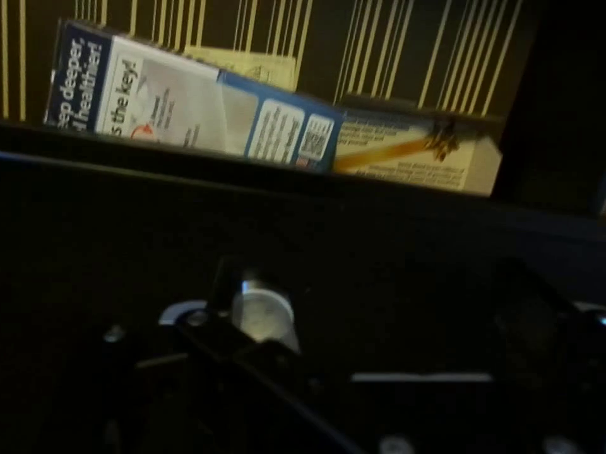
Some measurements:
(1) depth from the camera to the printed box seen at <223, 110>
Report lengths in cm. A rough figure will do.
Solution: 30cm
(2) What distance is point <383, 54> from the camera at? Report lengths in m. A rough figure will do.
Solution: 0.43m
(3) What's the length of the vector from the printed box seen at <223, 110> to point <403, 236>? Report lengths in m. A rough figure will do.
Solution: 0.14m
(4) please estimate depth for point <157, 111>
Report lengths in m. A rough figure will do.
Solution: 0.29m
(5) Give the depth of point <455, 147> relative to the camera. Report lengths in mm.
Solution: 473mm
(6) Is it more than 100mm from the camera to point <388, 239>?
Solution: Yes
